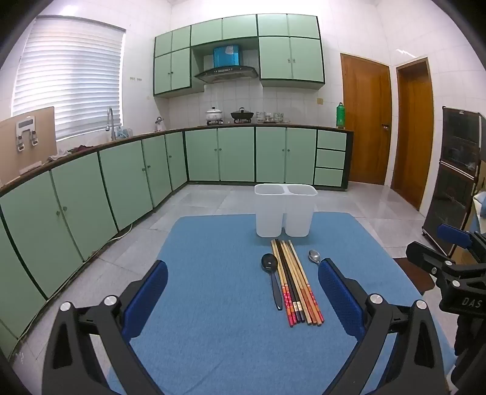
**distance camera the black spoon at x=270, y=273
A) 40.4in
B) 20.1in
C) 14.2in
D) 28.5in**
C) 14.2in

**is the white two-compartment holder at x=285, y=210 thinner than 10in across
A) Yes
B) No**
A) Yes

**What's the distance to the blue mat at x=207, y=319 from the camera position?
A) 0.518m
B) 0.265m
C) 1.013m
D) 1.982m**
B) 0.265m

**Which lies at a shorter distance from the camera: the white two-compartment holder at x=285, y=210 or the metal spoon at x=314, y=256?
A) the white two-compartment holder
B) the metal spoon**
B) the metal spoon

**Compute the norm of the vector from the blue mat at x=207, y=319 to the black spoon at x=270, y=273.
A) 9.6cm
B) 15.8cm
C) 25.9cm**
B) 15.8cm

